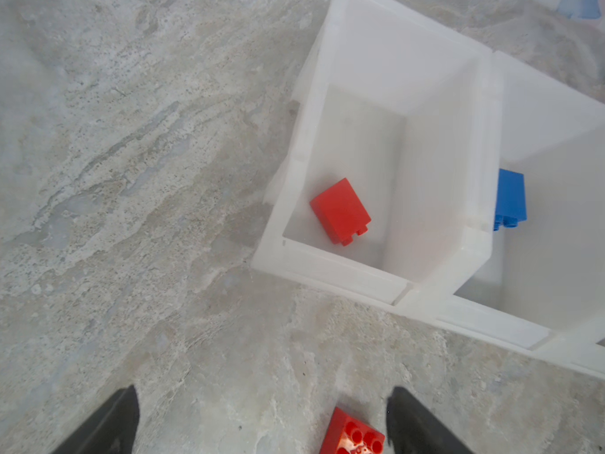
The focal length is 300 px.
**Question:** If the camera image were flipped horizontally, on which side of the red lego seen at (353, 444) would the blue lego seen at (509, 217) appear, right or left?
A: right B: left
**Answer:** B

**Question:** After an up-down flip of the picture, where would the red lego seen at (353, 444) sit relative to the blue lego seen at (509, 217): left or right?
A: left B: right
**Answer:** A

